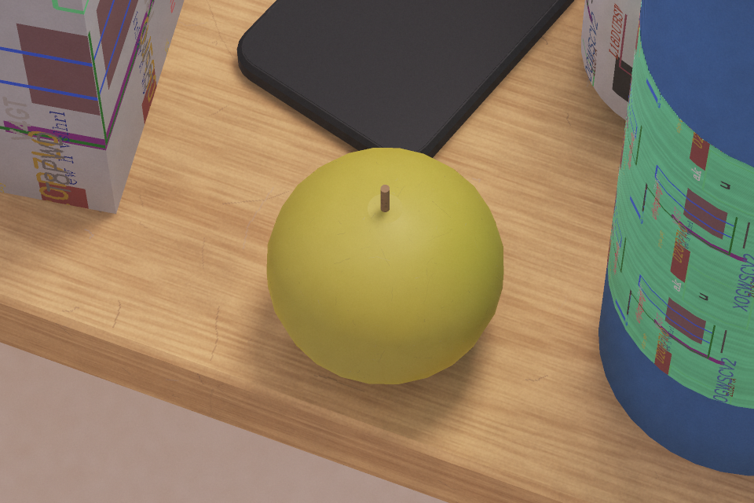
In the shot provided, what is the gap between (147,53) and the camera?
828 millimetres

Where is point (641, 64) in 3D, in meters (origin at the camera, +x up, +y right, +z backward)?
(0.046, 0.064, -0.674)

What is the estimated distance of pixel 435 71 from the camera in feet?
2.770

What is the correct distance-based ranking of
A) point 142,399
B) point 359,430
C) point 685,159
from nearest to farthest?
point 685,159 < point 359,430 < point 142,399

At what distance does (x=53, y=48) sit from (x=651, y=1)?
0.187 metres

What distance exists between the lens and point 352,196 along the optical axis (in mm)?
759

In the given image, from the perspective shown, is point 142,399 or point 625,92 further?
point 142,399

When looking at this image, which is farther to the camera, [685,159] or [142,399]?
[142,399]

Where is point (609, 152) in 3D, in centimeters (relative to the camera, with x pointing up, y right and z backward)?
(3.0, 7.0, -83.9)

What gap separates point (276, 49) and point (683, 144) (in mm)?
214

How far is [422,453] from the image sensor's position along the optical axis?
31.07 inches

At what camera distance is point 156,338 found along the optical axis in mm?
806

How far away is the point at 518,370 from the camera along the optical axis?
0.800 m

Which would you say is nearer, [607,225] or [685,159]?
[685,159]

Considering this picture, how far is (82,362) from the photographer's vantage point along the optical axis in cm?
82.7

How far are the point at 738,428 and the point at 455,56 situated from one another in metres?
0.158

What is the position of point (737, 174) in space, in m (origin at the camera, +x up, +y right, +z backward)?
(0.018, 0.086, -0.658)

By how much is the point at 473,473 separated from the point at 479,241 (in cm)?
7.0

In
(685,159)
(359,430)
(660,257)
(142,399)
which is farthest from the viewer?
(142,399)

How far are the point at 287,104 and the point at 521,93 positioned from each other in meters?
0.072

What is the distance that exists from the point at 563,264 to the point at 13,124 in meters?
0.166

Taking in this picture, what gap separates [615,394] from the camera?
79.5 centimetres

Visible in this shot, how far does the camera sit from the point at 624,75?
0.820 meters
